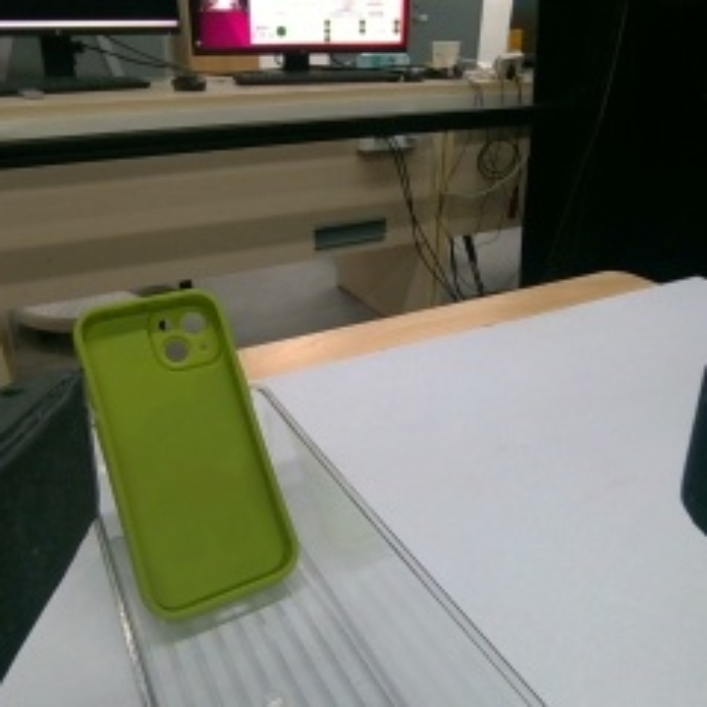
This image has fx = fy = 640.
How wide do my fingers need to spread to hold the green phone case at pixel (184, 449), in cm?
It measures about 7.5 cm.

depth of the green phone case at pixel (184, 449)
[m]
Maybe 0.312 m.

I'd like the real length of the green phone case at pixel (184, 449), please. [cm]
It comes to about 16.0 cm.

